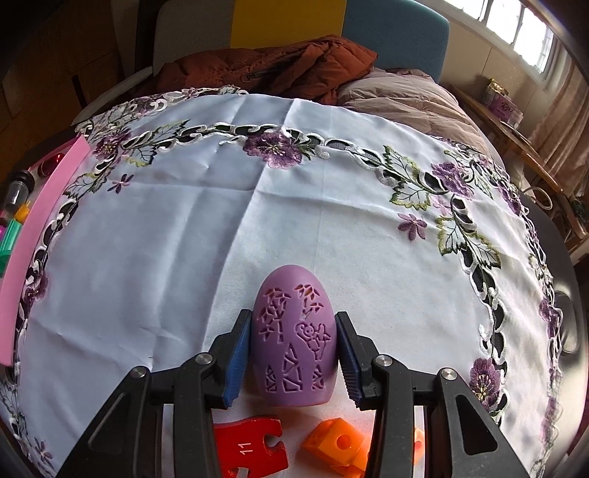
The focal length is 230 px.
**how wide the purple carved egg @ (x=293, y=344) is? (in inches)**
Around 1.5 in, I'd say.

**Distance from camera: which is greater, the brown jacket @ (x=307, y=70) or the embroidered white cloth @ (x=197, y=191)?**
My answer is the brown jacket.

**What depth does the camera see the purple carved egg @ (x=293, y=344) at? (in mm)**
The depth is 92 mm.

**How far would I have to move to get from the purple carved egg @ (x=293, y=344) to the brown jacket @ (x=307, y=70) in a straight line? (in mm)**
approx 535 mm

